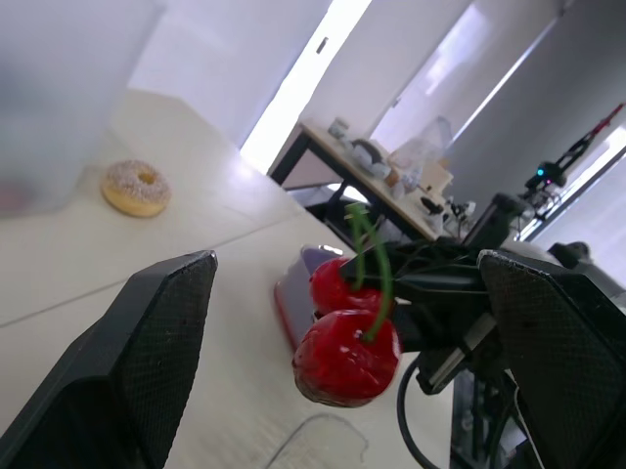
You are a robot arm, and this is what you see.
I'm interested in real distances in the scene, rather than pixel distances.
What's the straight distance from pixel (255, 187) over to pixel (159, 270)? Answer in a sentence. The direct distance between pixel (255, 187) and pixel (159, 270) works out to 26.2 in.
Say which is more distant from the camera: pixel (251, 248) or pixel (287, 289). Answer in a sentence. Of pixel (251, 248) and pixel (287, 289), the one sitting further away is pixel (251, 248).
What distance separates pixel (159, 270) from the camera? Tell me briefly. The depth at pixel (159, 270) is 3.0 in.
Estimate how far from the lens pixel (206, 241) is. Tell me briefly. Looking through the camera, pixel (206, 241) is about 19.4 in away.
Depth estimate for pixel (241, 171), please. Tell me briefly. The range from the camera to pixel (241, 171) is 29.2 in.
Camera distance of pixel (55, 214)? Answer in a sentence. From the viewpoint of this photo, pixel (55, 214) is 14.8 in away.
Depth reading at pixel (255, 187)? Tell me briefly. Pixel (255, 187) is at a depth of 28.7 in.
